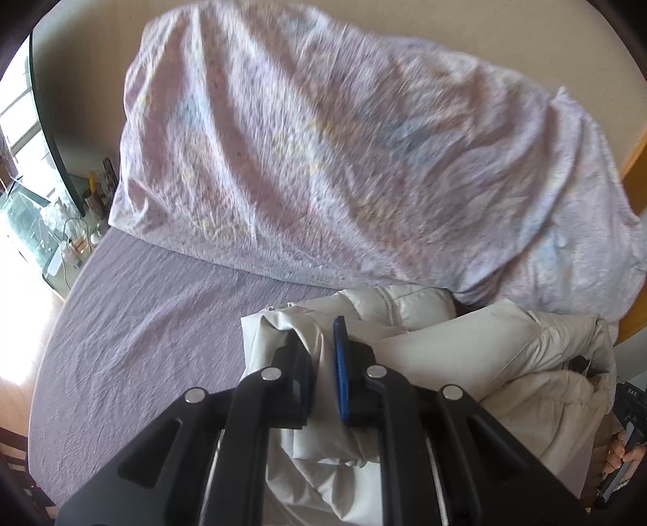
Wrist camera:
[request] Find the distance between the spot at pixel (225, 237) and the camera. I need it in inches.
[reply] 11.1 inches.
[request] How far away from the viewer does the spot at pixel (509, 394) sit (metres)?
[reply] 0.112 metres.
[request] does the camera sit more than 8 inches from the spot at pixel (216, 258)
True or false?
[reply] True.
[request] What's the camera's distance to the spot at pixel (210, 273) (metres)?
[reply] 0.269 metres.
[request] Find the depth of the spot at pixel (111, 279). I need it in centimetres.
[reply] 23.1 centimetres.
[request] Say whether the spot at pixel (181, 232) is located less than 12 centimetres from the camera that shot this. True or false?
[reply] False.
